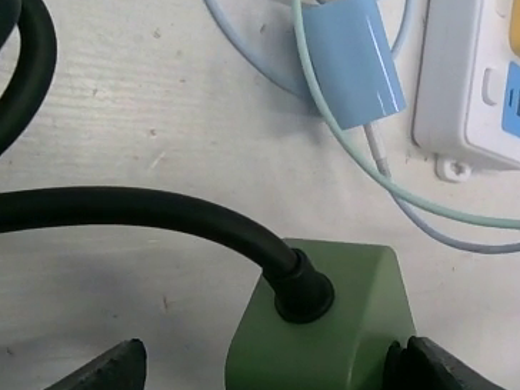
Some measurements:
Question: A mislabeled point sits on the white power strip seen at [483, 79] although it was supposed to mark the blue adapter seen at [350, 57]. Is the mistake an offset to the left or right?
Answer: Right.

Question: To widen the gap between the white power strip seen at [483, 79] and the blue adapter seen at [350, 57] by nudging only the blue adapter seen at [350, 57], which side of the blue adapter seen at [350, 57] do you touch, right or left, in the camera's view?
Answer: Right.

